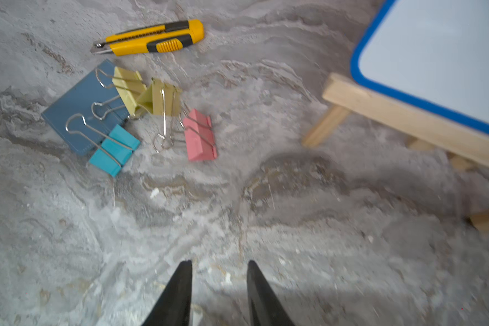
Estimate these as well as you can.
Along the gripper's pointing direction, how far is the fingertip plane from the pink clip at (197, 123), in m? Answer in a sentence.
The approach depth from the fingertips to the pink clip at (197, 123) is about 0.144 m.
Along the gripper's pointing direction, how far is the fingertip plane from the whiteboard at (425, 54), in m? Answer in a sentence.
The approach depth from the fingertips to the whiteboard at (425, 54) is about 0.082 m.
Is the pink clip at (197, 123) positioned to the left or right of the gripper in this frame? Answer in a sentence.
The pink clip at (197, 123) is positioned to the gripper's left.
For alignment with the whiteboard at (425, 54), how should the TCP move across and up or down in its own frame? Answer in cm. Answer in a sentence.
The gripper should go 13.9 cm to the right and 9.3 cm up.
